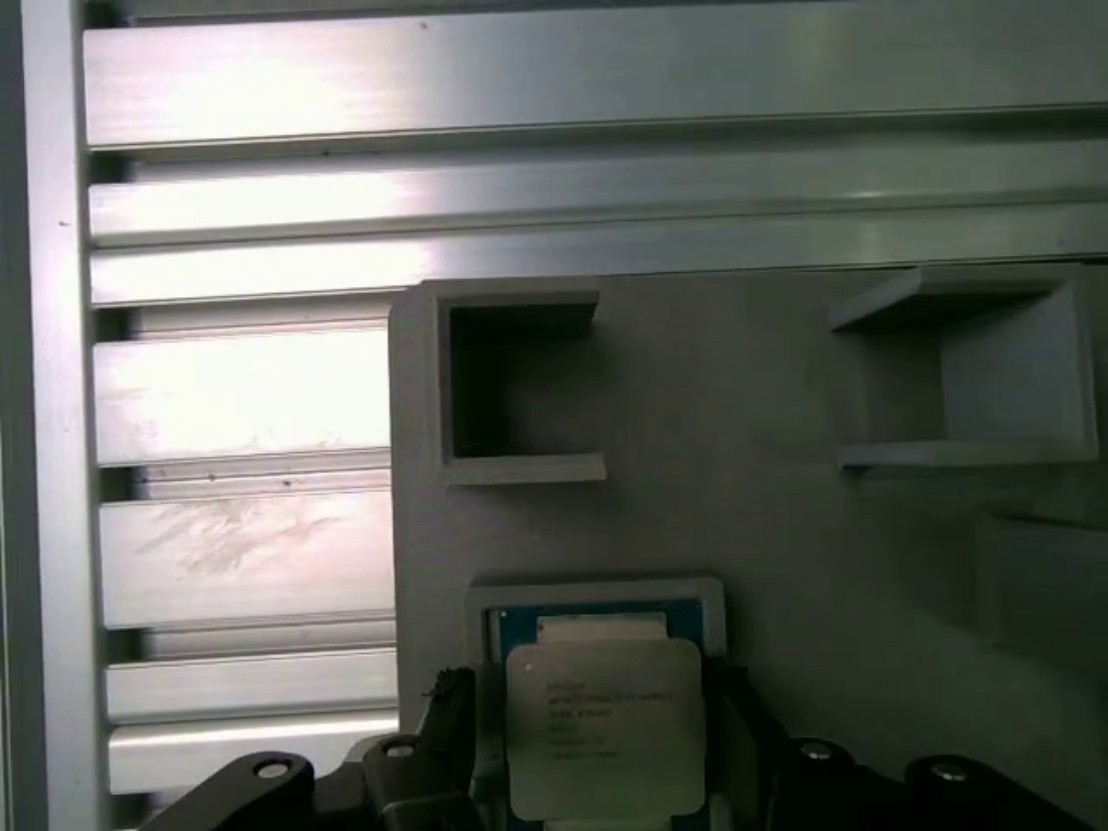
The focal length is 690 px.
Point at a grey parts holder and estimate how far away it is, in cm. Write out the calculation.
Position in the image: (975, 350)
Edges: (866, 371), (1089, 361)
Size in pixels = sqrt((1089 - 866)^2 + (371 - 361)^2) = 223 px
Actual size ≈ 4.6 cm
Distance from the camera = focal length * actual size / size in pixels = 690 * 4.6 / 223 = 14.2 cm
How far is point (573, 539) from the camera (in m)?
0.16
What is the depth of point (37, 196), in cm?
17.0
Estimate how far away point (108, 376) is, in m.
0.17
